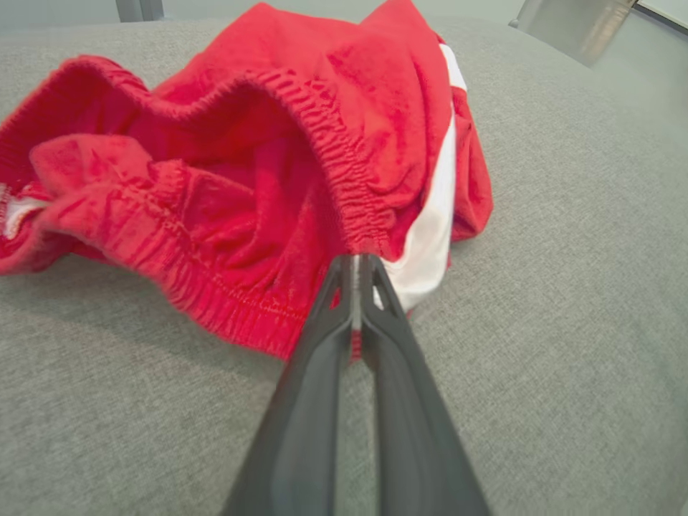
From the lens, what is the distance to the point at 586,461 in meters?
0.14

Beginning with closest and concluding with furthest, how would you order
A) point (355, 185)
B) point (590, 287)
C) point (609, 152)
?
point (355, 185)
point (590, 287)
point (609, 152)

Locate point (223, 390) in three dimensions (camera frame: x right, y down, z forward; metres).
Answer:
(-0.041, 0.045, 0.121)

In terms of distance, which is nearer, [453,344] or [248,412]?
[248,412]

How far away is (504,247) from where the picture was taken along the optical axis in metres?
0.19

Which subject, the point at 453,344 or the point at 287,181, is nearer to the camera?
the point at 287,181

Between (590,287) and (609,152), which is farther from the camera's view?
(609,152)

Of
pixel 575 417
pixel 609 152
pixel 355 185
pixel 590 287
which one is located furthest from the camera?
pixel 609 152

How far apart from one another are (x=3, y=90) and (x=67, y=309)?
0.16 metres

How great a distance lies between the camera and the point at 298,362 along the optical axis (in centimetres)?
6.7

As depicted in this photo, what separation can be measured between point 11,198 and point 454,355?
0.18 m

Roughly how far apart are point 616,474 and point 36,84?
1.152 ft

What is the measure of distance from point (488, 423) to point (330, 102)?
13.3 cm

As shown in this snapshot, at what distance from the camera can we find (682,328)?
0.662 ft

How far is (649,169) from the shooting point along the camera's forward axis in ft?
0.98

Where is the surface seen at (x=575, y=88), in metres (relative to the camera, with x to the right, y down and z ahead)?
(0.258, -0.189, 0.377)

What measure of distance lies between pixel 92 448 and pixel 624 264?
0.28 m

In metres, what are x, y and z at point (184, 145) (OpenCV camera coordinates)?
(-0.056, -0.040, 0.122)

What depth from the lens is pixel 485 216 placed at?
171 millimetres

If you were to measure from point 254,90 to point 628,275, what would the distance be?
0.23 m

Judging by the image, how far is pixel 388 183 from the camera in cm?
11.1

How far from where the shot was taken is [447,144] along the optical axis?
0.13 m

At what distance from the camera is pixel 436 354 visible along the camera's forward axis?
148 millimetres
